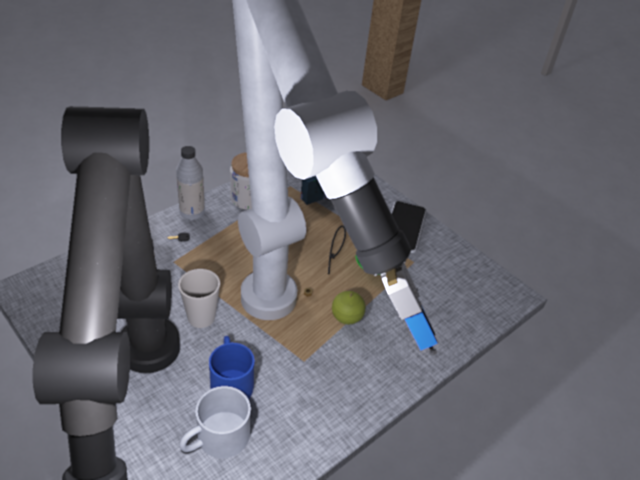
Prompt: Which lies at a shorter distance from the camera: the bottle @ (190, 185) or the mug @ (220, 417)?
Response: mug

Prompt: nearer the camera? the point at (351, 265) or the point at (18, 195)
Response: point at (351, 265)

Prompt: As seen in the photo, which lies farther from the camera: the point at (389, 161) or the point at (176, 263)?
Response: point at (389, 161)

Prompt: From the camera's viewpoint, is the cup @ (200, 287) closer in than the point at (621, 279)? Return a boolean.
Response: True

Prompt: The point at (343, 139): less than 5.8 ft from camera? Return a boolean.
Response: True

